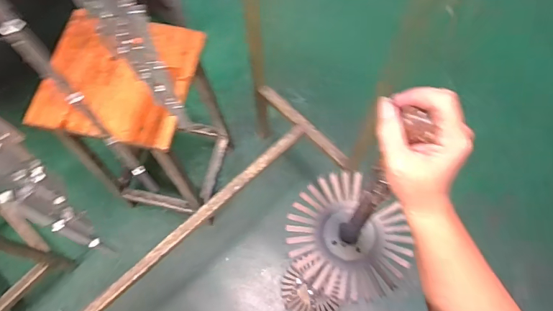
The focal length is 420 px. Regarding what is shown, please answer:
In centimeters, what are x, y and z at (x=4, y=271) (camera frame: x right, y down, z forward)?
(-90.7, 39.0, 137.9)

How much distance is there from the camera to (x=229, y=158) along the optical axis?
5.285 feet

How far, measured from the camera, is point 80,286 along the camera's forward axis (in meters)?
1.340

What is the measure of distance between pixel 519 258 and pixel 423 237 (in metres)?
1.517

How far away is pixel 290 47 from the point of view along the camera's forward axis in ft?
5.471

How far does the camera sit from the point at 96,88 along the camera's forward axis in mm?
899

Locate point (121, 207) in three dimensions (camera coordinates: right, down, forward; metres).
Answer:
(-0.526, 0.180, 1.415)

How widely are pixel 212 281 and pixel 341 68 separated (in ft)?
3.000

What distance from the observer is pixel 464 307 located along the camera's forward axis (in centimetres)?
37.4

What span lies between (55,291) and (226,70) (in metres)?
1.155

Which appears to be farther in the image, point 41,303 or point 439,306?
point 41,303

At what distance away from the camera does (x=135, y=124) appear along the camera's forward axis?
33.74 inches

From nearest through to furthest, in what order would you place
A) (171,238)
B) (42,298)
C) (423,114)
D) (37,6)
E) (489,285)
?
(423,114) < (489,285) < (171,238) < (42,298) < (37,6)

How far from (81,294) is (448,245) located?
1299 millimetres

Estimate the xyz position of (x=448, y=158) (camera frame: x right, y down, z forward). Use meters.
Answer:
(0.137, 0.003, 0.328)

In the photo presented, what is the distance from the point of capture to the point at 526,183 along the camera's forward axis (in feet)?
5.119

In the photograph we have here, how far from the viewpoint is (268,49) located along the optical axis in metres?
1.697

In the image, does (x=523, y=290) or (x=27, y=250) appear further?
(x=523, y=290)

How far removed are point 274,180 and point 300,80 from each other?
1.593ft

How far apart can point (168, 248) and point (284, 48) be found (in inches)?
37.55

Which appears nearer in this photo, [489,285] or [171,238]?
[489,285]

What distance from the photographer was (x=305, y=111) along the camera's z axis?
1.706 metres

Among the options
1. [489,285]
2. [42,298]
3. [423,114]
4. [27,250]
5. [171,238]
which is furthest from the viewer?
[42,298]
